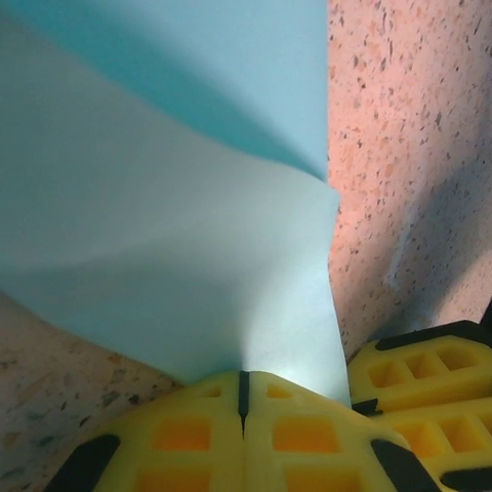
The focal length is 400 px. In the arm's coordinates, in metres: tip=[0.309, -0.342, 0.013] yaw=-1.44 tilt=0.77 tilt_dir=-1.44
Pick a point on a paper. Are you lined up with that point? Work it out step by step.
Paper: at (136, 195)
Spot straight below the gripper: (234, 384)
Offset right in the picture ~ -0.019 m
Offset up in the picture ~ 0.053 m
Picture right, in the arm's axes = (cos(yaw), sin(yaw)) = (cos(-1.44), sin(-1.44)) = (0.130, -0.991)
Picture up, in the arm's axes = (-sin(yaw), cos(yaw)) = (0.991, 0.130)
Move = offset right * picture right + offset up * picture up = -0.019 * (0.130, -0.991) + 0.053 * (0.991, 0.130) = (0.050, 0.026) m
New position = tip + move = (0.309, -0.342) + (0.050, 0.026) = (0.359, -0.316) m
Length of the move = sqrt(0.050**2 + 0.026**2) = 0.056 m
Lined up (within 0.02 m)? 0.056 >= 0.02, so no
